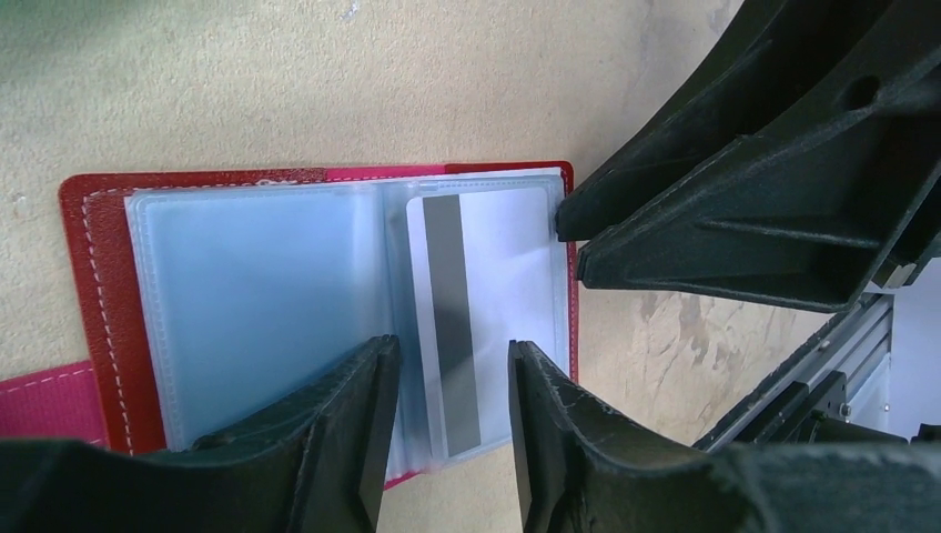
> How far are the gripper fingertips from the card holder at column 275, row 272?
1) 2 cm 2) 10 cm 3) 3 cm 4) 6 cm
4) 6 cm
